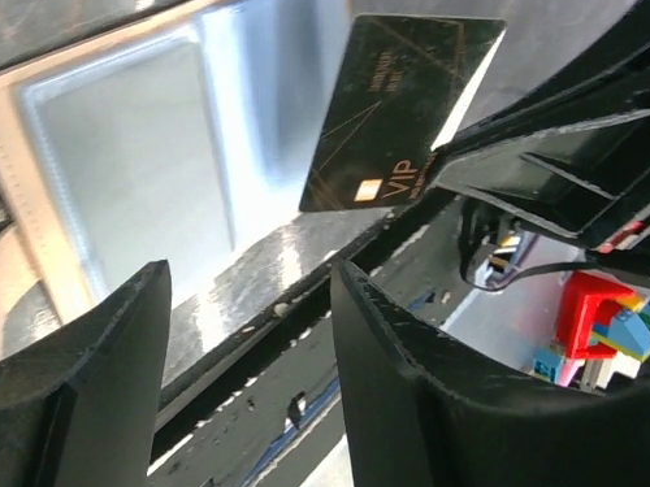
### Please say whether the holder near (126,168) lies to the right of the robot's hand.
no

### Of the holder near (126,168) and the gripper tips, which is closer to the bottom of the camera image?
The gripper tips are nearer the bottom of the camera image than the holder near (126,168).

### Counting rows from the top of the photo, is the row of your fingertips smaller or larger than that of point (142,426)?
The row number is smaller for the fingertips.

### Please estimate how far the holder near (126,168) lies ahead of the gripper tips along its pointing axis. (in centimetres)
3.8 cm more.

